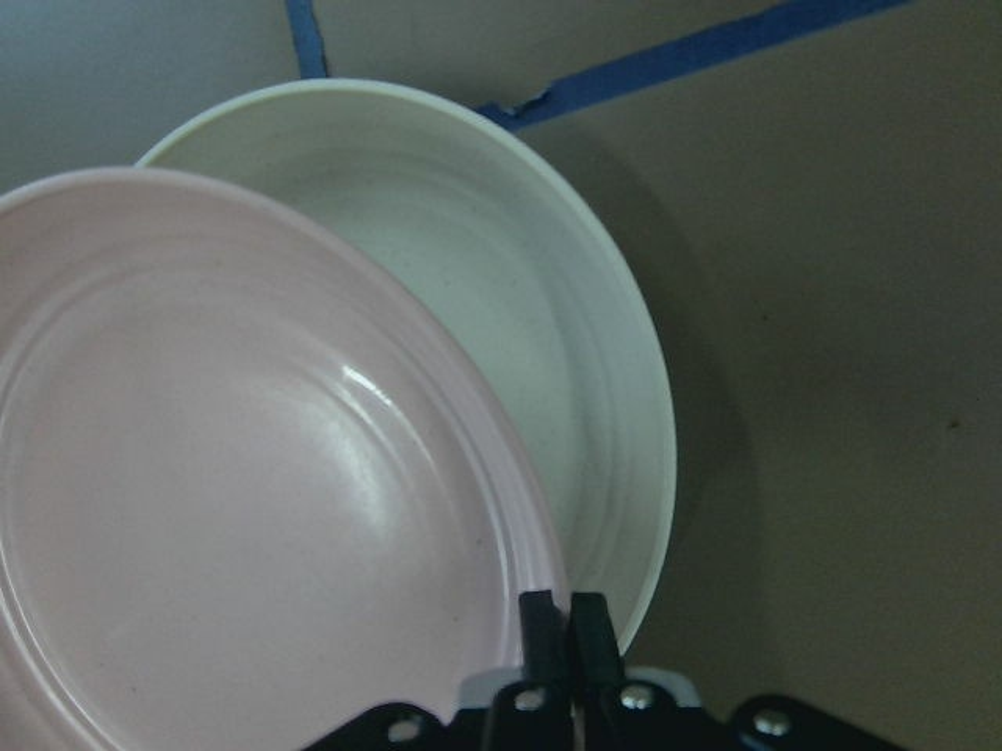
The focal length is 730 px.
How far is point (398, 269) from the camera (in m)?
0.21
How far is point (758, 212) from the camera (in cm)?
19.1
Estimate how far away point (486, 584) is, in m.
0.17
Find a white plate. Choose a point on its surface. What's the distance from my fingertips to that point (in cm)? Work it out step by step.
Where the fingertips would meet: pixel (561, 638), depth ≈ 16.0 cm
White plate: pixel (517, 313), depth ≈ 20.3 cm
Forward = object depth − fingertip depth = 20.3 − 16.0 = 4.3 cm
Right of the fingertips ≈ -0.9 cm
Down from the fingertips ≈ -7.6 cm
Total distance = √(forward² + right² + down²) = √(4.3² + (-0.9)² + (-7.6)²) = 8.8 cm
